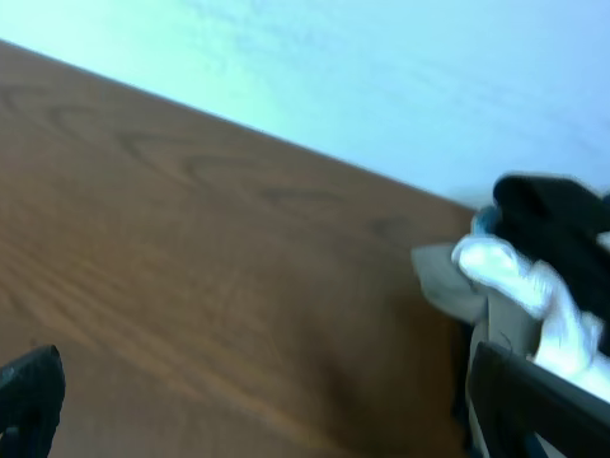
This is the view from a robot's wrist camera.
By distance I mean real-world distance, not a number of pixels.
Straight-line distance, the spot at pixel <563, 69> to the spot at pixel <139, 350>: 47cm.
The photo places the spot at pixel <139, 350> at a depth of 35cm.
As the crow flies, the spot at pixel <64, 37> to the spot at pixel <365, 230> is 50cm.
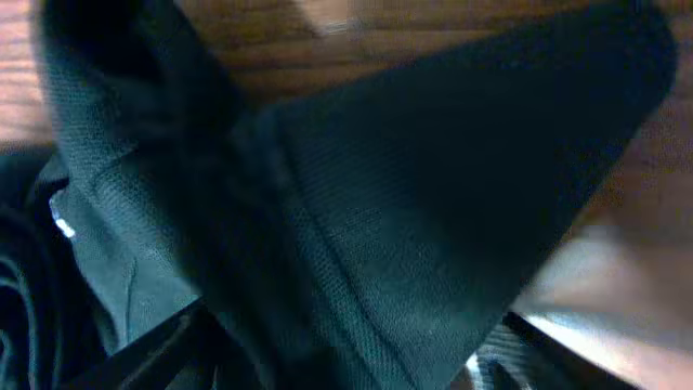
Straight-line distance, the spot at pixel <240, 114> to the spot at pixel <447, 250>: 6cm.
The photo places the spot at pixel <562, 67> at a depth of 6cm.
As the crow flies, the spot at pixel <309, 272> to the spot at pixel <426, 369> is 3cm.
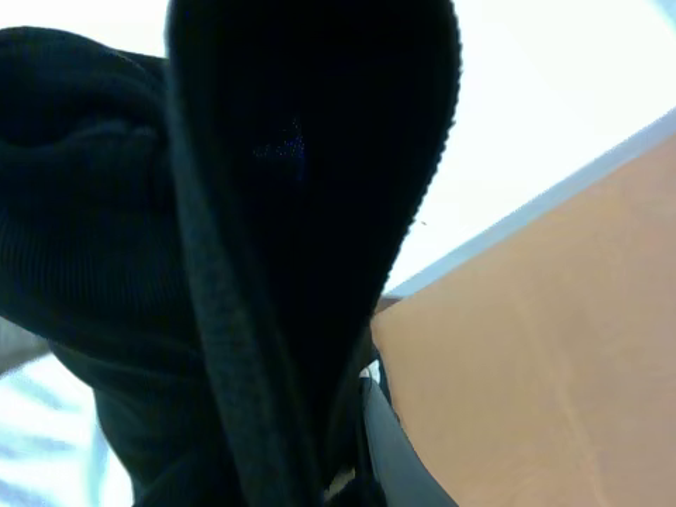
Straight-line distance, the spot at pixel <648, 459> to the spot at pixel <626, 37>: 31cm.
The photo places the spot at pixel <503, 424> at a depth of 41cm.
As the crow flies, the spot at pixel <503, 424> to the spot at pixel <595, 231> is 18cm.
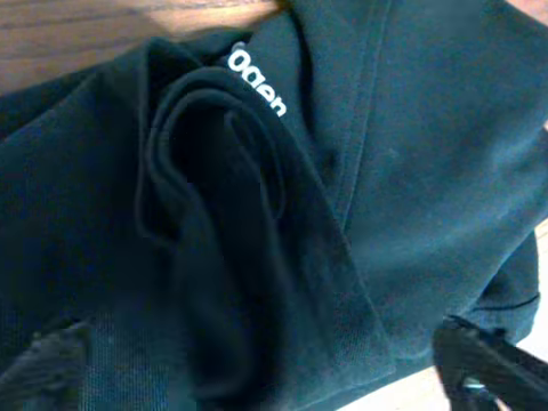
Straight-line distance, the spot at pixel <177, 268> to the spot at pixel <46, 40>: 11cm.
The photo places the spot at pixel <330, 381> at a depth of 13cm.
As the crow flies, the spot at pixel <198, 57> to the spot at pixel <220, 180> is 6cm.
